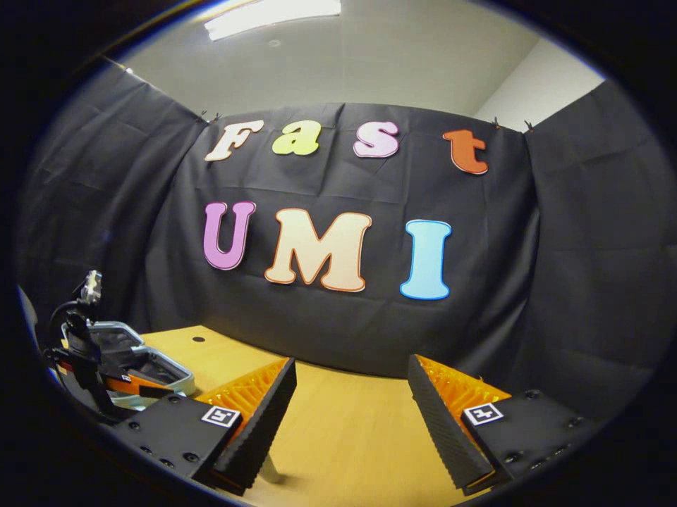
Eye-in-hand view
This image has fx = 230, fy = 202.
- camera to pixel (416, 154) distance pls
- Roughly 0.796 metres
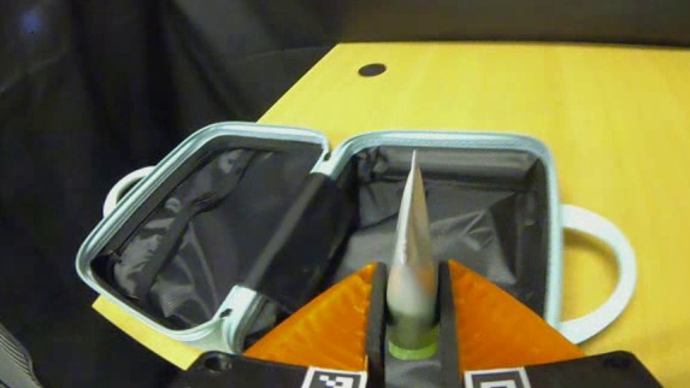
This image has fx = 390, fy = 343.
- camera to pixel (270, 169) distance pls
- Roughly 0.442 metres
